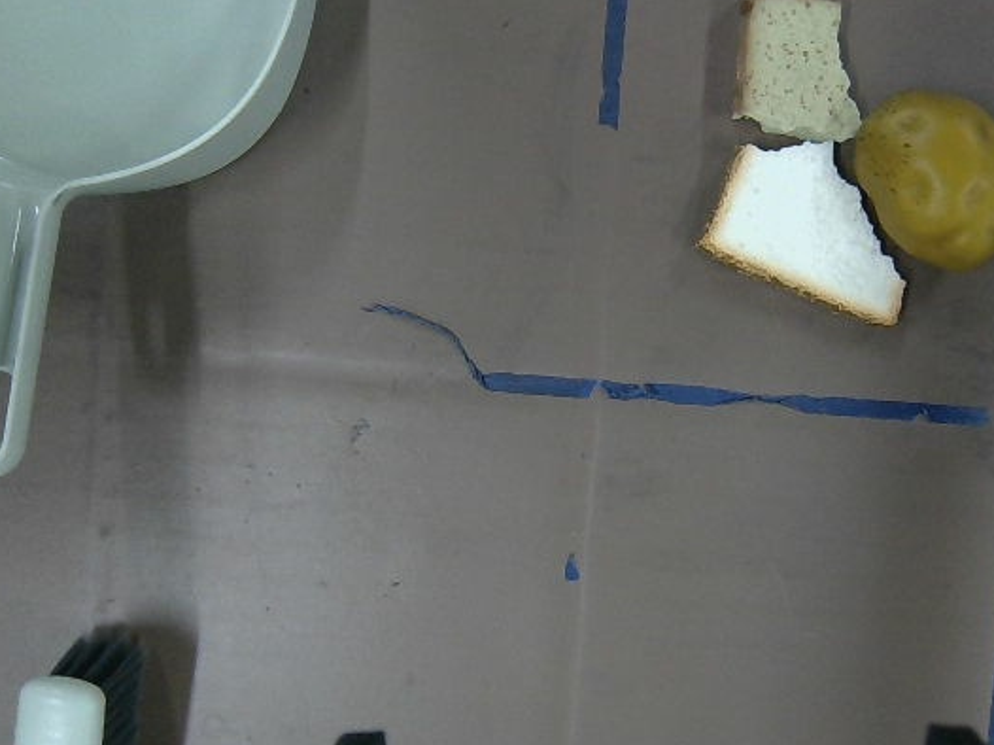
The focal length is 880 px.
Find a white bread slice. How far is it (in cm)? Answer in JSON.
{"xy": [792, 225], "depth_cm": 44.3}
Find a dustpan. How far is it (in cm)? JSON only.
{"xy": [119, 84], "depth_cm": 43.8}
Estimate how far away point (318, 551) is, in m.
0.46
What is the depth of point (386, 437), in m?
0.46
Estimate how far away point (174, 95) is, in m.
0.44
